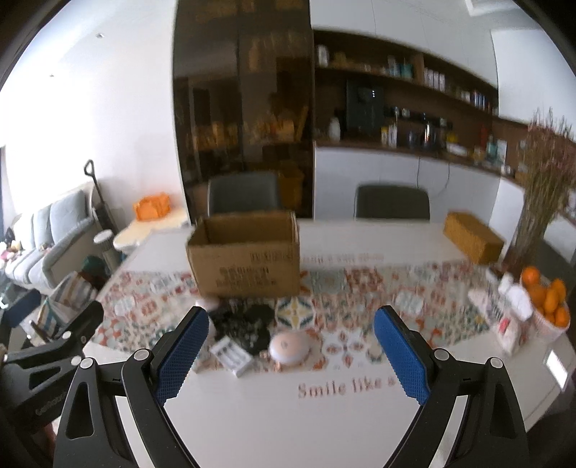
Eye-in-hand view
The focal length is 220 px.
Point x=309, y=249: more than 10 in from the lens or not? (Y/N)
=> Y.
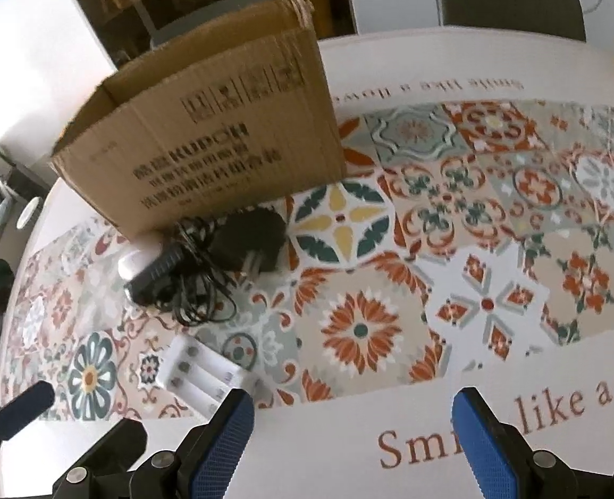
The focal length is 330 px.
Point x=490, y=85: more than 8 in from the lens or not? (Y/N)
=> Y.
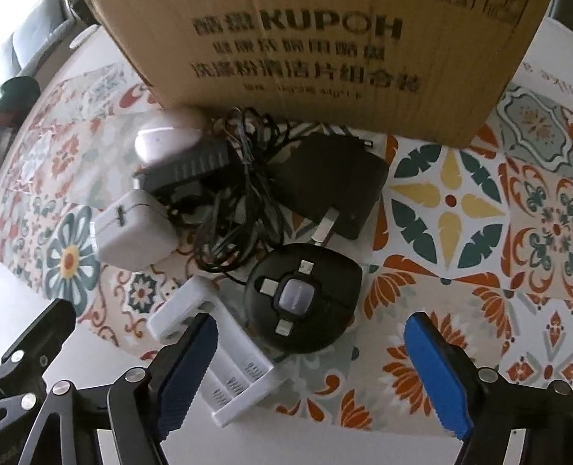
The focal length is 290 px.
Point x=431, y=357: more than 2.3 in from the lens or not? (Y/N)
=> Y.
